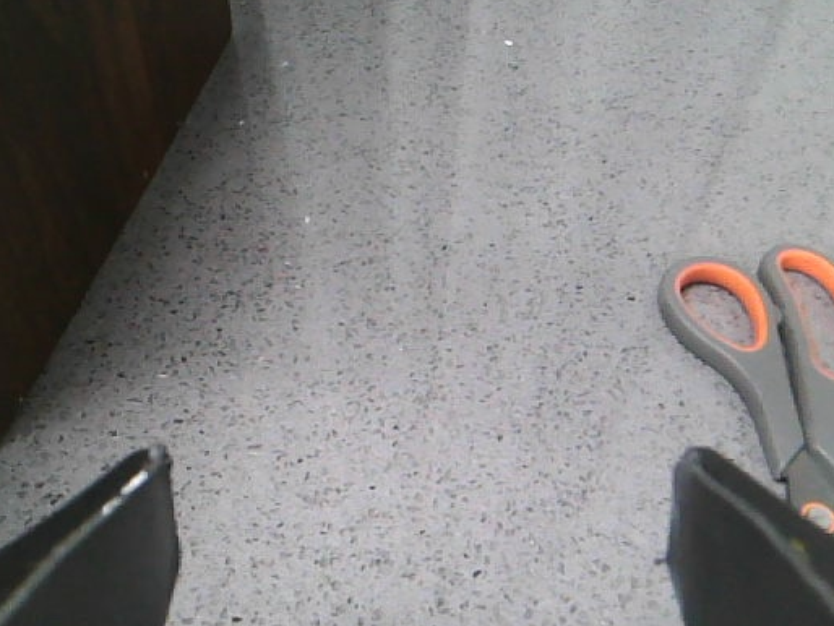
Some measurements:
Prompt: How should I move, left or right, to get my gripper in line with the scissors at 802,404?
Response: right

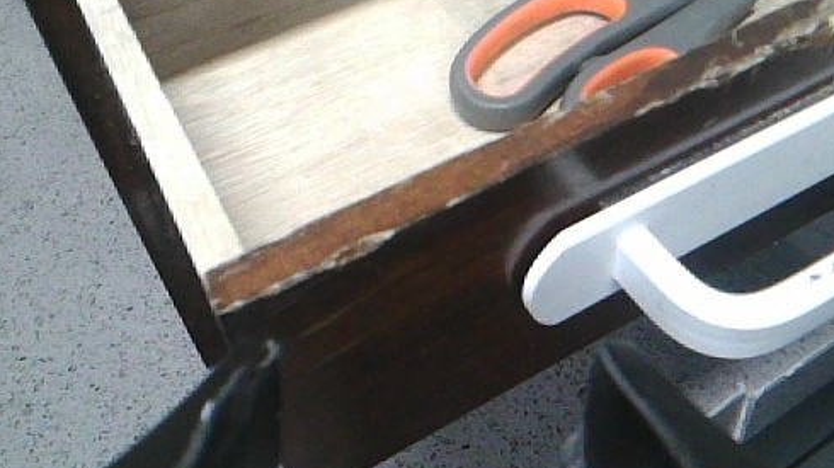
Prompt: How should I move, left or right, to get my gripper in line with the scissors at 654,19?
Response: right

